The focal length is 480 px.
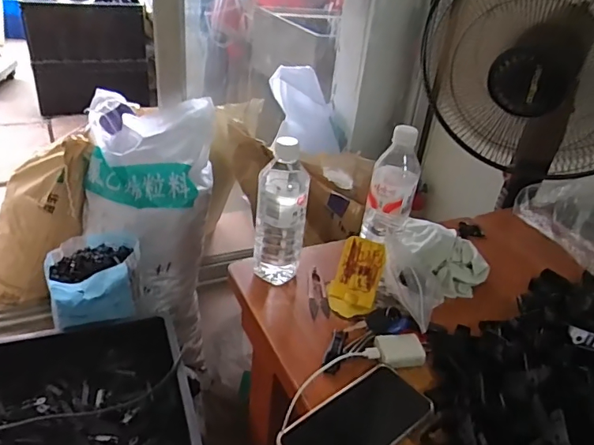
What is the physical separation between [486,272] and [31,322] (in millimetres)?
1205

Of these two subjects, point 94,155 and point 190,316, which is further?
point 190,316

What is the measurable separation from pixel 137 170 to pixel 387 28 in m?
0.998

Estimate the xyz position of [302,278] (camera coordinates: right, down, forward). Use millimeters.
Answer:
(8, 83, 720)

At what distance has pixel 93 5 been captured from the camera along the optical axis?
2420 mm

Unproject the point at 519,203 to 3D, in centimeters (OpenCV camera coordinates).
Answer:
(43.4, -3.6, 93.8)

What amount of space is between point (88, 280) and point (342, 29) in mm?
1270

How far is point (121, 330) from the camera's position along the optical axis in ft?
3.408

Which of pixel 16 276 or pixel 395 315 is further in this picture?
pixel 16 276

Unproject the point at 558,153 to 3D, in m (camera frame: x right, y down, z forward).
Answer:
(0.517, -0.137, 0.949)

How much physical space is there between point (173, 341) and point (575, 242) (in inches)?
31.19

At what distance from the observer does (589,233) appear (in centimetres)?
95.5

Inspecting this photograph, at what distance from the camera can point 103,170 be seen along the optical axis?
1182mm

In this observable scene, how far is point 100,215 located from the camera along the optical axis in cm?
119.3

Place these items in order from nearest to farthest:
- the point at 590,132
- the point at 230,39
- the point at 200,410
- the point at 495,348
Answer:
the point at 495,348, the point at 590,132, the point at 200,410, the point at 230,39

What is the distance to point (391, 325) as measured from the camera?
62.4 cm

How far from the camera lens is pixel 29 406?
34.53 inches

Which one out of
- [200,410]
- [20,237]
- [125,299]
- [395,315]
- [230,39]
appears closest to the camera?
[395,315]

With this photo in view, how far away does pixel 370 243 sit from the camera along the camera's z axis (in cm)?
65.4

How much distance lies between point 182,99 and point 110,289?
1.768 feet

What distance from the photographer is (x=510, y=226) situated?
3.205 feet

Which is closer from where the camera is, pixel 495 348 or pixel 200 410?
pixel 495 348

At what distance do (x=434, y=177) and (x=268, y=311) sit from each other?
4.018 feet
